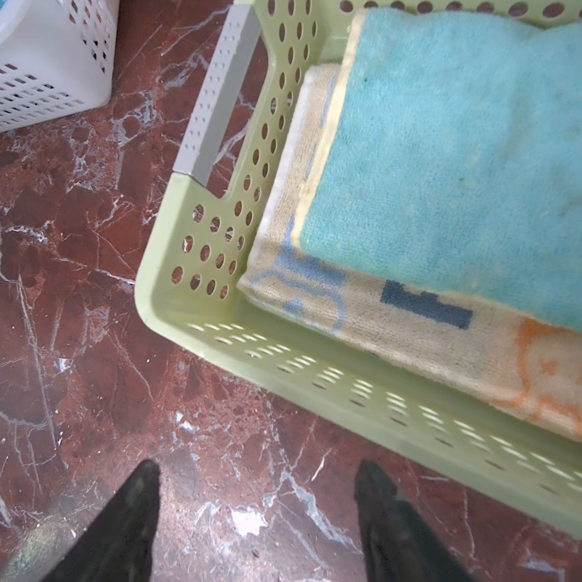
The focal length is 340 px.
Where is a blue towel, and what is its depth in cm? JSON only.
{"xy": [534, 177], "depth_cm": 15.2}
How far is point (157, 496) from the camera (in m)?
0.09
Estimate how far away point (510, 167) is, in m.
0.16
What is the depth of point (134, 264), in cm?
26.1
